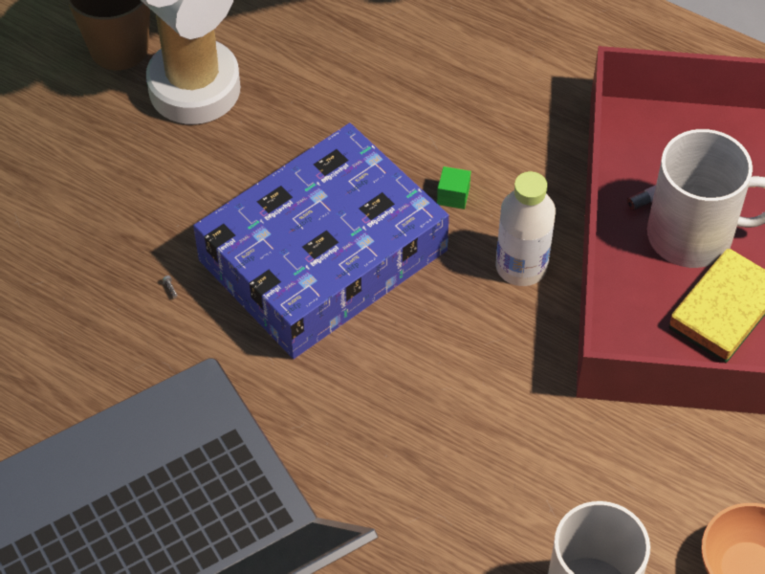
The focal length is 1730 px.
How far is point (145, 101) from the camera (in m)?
1.856
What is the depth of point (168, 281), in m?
1.720
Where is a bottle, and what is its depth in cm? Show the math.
Location: (525, 231)
Edges: (499, 225), (552, 232)
Apparent size = √((552 - 499)² + (232 - 225)²) = 53 px
Actual size ≈ 5.0 cm
Depth = focal length · actual size / apparent size = 1730 · 5.0 / 53 = 163.2 cm
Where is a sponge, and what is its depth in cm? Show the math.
Location: (723, 306)
Edges: (697, 283), (753, 328)
Apparent size = √((753 - 697)² + (328 - 283)²) = 72 px
Actual size ≈ 7.0 cm
Depth = focal length · actual size / apparent size = 1730 · 7.0 / 72 = 168.2 cm
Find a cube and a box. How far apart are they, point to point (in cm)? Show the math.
Cube: at (453, 187), depth ≈ 175.6 cm
Box: at (321, 239), depth ≈ 168.0 cm
Difference in the image plane ≈ 14.2 cm
Depth difference = 175.6 - 168.0 = 7.6 cm
Straight-line distance = √(difference in the image plane² + depth difference²) = √(14.2² + 7.6²) = 16.1 cm
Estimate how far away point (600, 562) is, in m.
1.554
